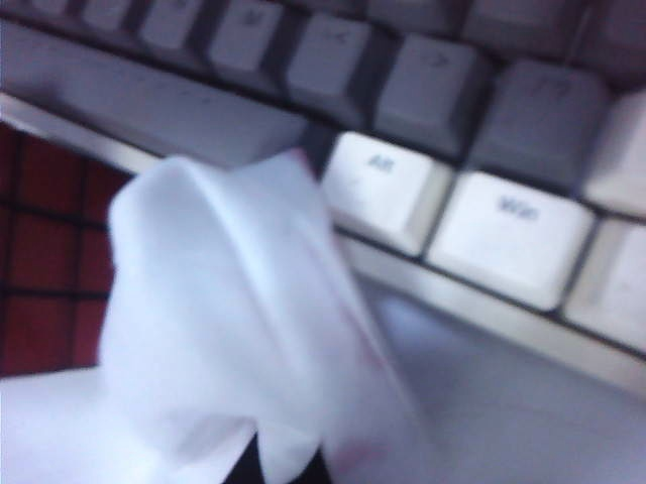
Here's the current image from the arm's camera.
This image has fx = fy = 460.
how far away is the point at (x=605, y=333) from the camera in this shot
7.5 cm

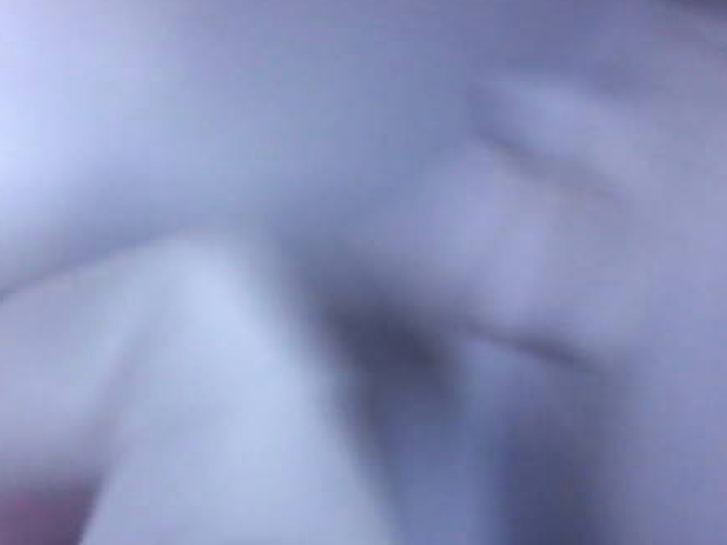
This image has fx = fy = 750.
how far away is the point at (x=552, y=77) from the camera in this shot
11.1 cm

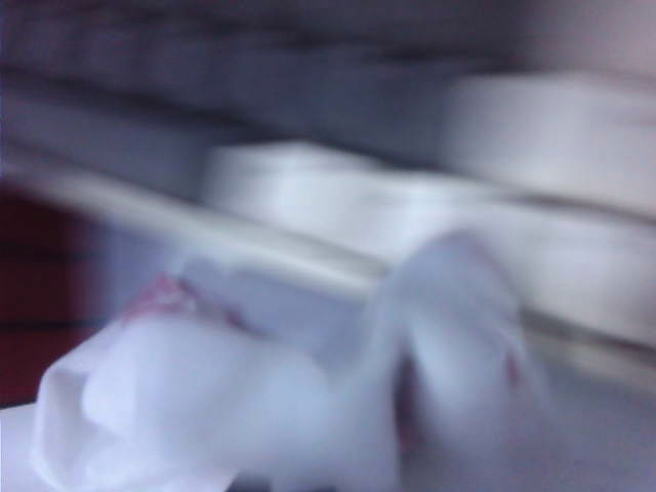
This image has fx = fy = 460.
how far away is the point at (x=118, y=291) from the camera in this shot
14.1 cm

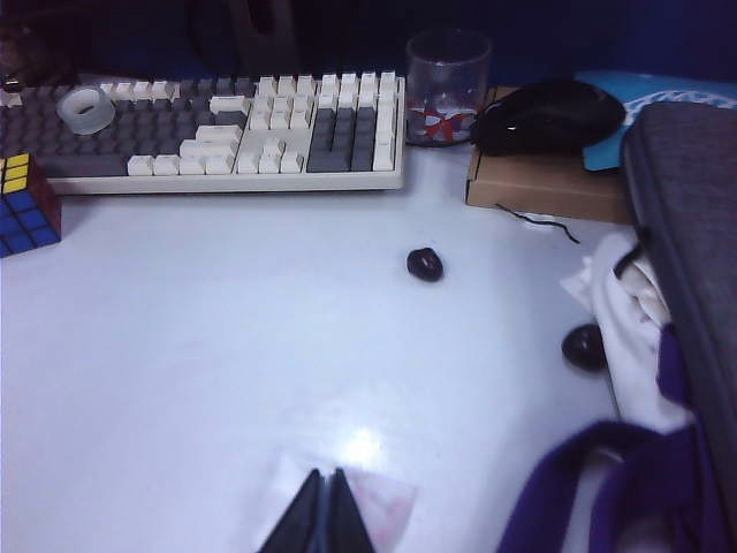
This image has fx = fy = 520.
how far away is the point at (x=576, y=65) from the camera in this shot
53.5 cm

